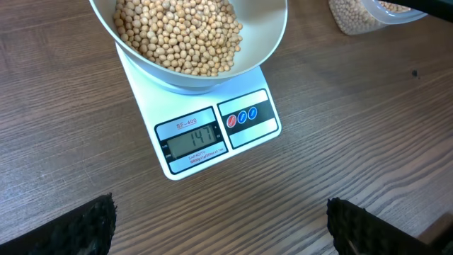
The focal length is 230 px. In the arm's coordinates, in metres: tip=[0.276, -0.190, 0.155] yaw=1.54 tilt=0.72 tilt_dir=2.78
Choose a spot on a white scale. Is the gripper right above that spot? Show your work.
White scale: pixel (209, 123)
Going straight down, the gripper lands at: (183, 190)
Offset right in the image ≈ 0.024 m
Offset up in the image ≈ 0.073 m
Image right, in the arm's axes = (cos(yaw), sin(yaw)) = (cos(1.54), sin(1.54)) = (0.031, 1.000)
Image up, in the arm's axes = (-sin(yaw), cos(yaw)) = (-1.000, 0.031)
Move = offset right × image right + offset up × image up = 0.024 × (0.031, 1.000) + 0.073 × (-1.000, 0.031) = (-0.072, 0.026) m
New position = tip + move = (0.276, -0.190) + (-0.072, 0.026) = (0.204, -0.164) m
Length of the move = √((-0.072)² + 0.026²) = 0.077 m
Lined up (within 0.02 m)? 0.077 ≥ 0.02, so no
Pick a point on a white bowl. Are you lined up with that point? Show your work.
White bowl: pixel (262, 14)
Going straight down, the gripper lands at: (183, 190)
Offset right in the image ≈ 0.064 m
Offset up in the image ≈ 0.181 m
Image right, in the arm's axes = (cos(yaw), sin(yaw)) = (cos(1.54), sin(1.54)) = (0.031, 1.000)
Image up, in the arm's axes = (-sin(yaw), cos(yaw)) = (-1.000, 0.031)
Move = offset right × image right + offset up × image up = 0.064 × (0.031, 1.000) + 0.181 × (-1.000, 0.031) = (-0.179, 0.070) m
New position = tip + move = (0.276, -0.190) + (-0.179, 0.070) = (0.097, -0.120) m
Length of the move = √((-0.179)² + 0.070²) = 0.192 m
Lined up (within 0.02 m)? 0.192 ≥ 0.02, so no
